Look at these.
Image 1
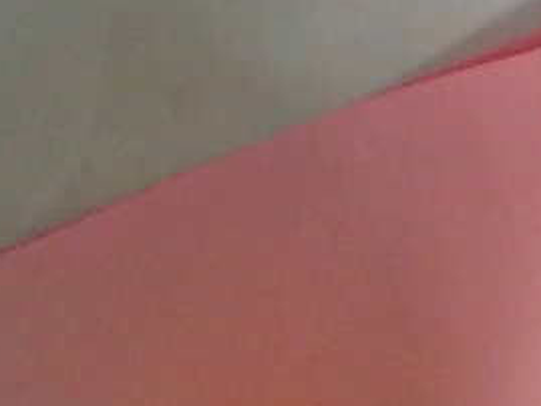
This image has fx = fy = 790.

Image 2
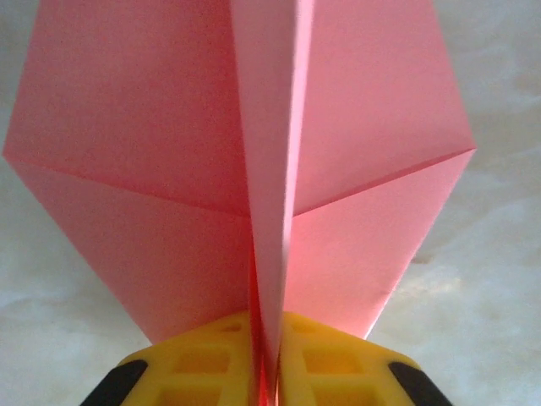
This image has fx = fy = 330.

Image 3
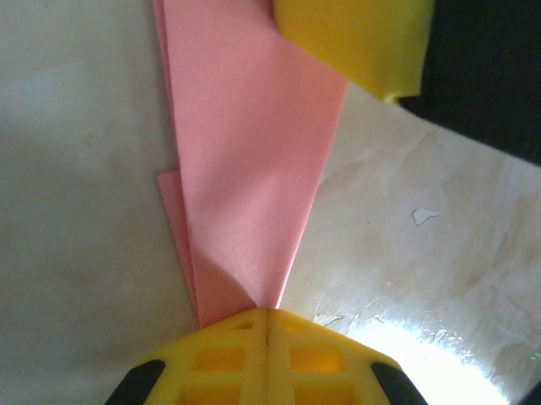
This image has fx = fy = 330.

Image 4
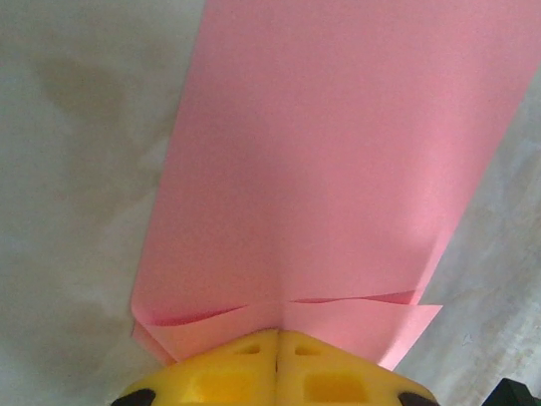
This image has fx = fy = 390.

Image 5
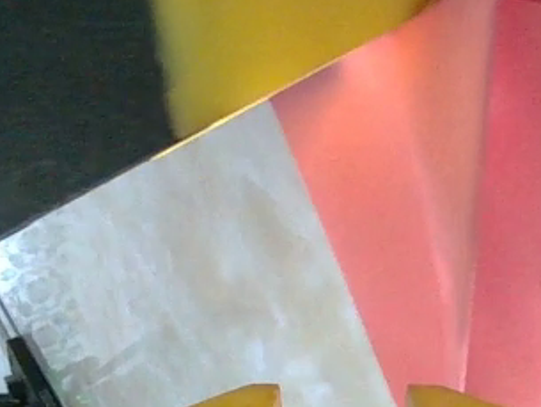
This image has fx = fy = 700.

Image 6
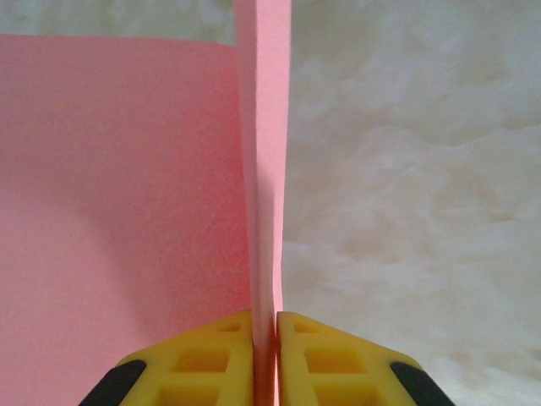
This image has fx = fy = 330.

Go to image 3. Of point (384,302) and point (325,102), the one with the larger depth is point (384,302).
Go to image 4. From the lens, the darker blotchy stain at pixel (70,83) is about 5cm away.
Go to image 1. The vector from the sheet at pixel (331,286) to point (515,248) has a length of 2cm.
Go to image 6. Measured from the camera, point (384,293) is 18cm away.
